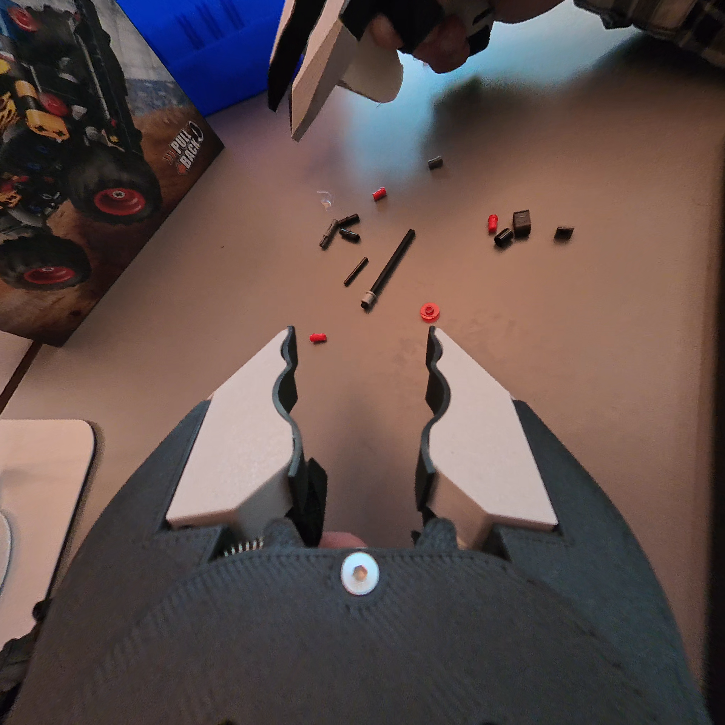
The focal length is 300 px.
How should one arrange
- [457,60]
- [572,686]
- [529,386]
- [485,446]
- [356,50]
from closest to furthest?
1. [572,686]
2. [485,446]
3. [529,386]
4. [356,50]
5. [457,60]

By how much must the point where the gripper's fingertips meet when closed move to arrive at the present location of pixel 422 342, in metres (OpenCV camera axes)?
(0.035, 0.004, 0.027)

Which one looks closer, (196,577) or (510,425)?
(196,577)

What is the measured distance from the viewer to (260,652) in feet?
0.136

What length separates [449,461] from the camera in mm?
72

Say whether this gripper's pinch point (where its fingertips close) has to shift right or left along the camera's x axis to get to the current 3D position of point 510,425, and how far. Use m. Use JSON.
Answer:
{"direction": "right", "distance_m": 0.040}

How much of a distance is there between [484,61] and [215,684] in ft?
1.178

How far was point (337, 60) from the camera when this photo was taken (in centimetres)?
17.1

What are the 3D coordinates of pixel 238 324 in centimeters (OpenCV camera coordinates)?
(-9.4, -2.8, 23.0)

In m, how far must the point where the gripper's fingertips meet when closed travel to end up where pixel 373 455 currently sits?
0.068

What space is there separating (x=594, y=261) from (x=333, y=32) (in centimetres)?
18.4

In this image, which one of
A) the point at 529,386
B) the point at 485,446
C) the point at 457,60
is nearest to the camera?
the point at 485,446

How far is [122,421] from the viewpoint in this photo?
0.773ft

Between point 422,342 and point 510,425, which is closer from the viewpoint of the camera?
point 510,425

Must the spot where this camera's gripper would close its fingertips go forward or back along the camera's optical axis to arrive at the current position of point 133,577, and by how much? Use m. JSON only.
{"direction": "back", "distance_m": 0.099}

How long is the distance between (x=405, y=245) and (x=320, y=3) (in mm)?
159

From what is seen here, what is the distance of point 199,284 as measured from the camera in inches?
10.24

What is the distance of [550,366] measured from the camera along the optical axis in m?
0.152

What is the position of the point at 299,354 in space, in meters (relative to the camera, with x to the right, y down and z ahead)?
(-0.042, -0.006, 0.204)

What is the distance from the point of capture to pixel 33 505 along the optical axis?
0.231 m

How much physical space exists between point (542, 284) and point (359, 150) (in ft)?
0.610

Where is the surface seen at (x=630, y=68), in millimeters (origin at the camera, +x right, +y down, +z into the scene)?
(170, -186, 193)

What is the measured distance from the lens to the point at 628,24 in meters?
0.186

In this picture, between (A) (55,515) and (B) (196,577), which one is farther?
(A) (55,515)

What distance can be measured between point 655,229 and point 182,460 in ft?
0.759

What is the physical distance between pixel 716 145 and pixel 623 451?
17.3 cm

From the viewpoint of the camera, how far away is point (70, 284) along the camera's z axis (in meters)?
0.276
